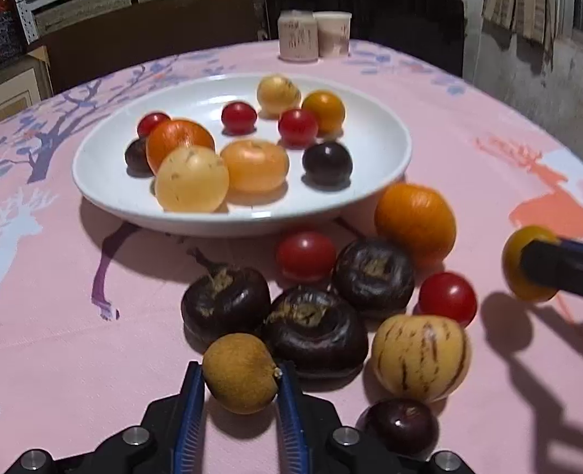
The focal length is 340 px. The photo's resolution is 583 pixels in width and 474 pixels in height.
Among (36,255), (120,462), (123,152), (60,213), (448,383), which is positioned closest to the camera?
(120,462)

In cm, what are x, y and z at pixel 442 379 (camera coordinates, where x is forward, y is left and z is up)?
(10.6, -5.6, -4.8)

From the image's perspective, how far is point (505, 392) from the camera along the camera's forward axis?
129 millimetres

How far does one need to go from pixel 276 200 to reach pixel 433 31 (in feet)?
5.378

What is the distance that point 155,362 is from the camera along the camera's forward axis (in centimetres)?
13.9

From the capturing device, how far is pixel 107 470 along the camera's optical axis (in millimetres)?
52

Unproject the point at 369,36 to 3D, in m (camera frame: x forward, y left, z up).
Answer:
(2.379, -0.683, 1.642)

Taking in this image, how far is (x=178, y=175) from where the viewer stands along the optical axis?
17.2 cm

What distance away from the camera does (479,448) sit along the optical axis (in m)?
0.110

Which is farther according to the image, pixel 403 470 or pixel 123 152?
pixel 123 152

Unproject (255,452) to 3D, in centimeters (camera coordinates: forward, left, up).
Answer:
(11.1, 1.2, -8.2)

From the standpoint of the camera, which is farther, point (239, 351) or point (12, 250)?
point (12, 250)

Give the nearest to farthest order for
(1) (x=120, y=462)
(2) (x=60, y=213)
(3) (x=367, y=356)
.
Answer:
(1) (x=120, y=462)
(3) (x=367, y=356)
(2) (x=60, y=213)

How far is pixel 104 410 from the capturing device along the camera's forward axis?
118 mm

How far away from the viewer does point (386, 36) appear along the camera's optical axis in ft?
4.621

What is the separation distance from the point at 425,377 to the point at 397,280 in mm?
55

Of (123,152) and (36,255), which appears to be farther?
(123,152)

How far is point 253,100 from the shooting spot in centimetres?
33.9

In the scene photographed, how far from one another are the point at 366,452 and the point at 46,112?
2.031ft

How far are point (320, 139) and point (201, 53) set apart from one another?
455 millimetres

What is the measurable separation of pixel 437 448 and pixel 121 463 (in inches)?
4.75

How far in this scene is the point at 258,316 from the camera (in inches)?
5.55

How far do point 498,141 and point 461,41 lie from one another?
1.557 m
